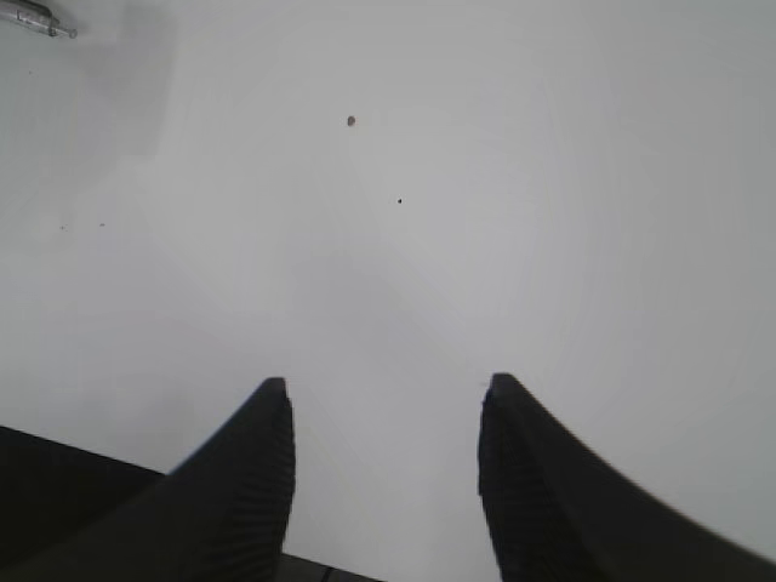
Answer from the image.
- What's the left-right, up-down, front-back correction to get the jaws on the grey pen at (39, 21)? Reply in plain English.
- 19.3 cm left, 6.0 cm up and 27.8 cm forward in the hand's frame.
